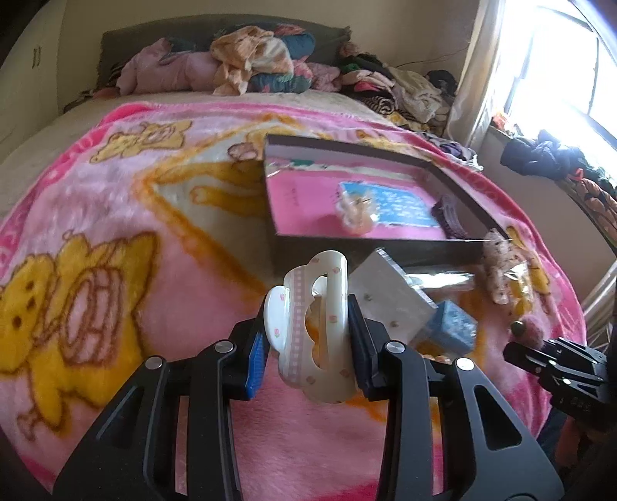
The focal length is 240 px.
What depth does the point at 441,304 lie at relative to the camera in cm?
15.7

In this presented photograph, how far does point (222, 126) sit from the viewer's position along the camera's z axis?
411 millimetres

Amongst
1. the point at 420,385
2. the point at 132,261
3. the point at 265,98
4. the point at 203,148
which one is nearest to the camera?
the point at 420,385

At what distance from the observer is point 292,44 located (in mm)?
948

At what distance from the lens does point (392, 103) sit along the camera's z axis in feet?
4.516

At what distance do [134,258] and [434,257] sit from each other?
0.261 m

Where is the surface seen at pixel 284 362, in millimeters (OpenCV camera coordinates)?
(-10, 49, 90)

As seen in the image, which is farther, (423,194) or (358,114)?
(358,114)

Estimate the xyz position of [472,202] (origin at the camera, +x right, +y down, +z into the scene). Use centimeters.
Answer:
(25.4, -6.7, 29.8)

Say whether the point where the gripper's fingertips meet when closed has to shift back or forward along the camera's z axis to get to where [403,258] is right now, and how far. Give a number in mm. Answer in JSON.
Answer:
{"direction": "forward", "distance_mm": 58}

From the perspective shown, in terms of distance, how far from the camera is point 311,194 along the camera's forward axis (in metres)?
0.270

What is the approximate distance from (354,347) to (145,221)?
20.0 centimetres

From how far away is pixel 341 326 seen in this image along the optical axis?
97 millimetres

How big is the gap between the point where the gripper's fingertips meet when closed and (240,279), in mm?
61

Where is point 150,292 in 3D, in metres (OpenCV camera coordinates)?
(-0.111, 0.033, 0.138)

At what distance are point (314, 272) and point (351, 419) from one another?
0.298ft

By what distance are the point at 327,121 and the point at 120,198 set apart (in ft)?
1.791

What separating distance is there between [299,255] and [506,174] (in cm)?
186.2

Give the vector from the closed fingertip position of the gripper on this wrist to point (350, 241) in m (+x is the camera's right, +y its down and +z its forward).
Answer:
(0.030, -0.038, 0.032)

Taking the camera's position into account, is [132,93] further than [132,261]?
Yes

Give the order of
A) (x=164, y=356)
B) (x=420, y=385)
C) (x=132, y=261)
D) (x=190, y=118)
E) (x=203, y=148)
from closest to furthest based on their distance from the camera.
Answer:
(x=420, y=385), (x=164, y=356), (x=132, y=261), (x=203, y=148), (x=190, y=118)

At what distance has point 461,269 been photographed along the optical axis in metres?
0.224

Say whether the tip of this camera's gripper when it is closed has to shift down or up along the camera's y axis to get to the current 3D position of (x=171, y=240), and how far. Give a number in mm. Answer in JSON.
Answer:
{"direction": "up", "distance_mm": 39}

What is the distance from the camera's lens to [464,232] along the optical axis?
26.5 cm

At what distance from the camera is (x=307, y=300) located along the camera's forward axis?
10.7 cm

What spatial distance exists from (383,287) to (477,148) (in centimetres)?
199.4

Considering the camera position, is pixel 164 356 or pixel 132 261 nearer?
pixel 164 356
